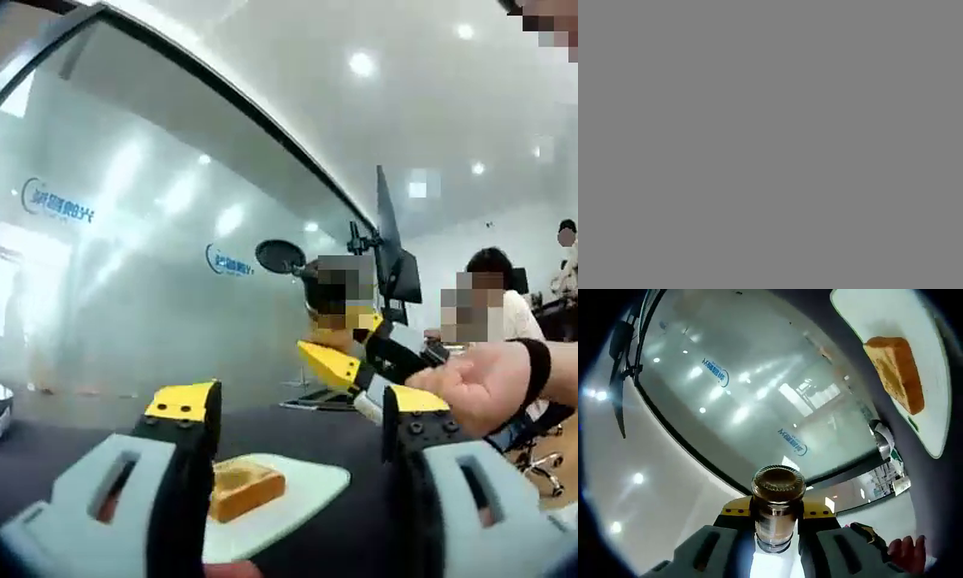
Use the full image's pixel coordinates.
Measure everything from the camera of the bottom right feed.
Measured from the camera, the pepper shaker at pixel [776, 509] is 7.6 cm away.
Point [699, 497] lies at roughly 114.2 cm from the camera.
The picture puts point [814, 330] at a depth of 40.1 cm.
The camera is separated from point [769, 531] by 8.9 cm.
